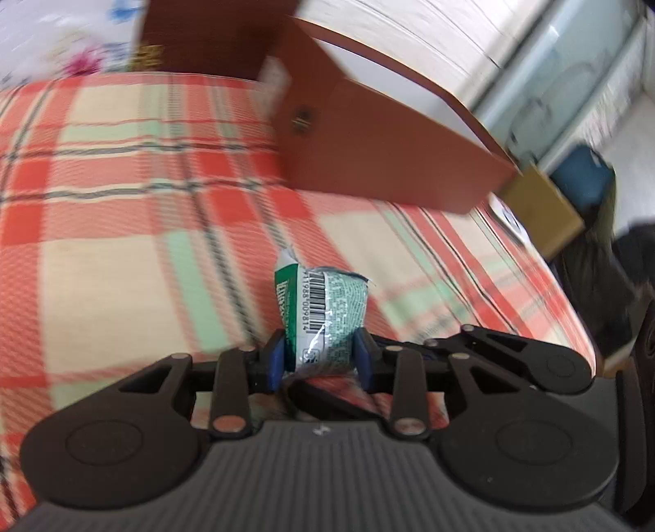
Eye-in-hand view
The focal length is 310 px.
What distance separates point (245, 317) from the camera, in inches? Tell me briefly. Maybe 6.6in.
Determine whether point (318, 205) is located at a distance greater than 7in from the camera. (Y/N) Y
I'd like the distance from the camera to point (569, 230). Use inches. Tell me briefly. Estimated at 36.7in.
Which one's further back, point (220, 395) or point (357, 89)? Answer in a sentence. I think point (357, 89).
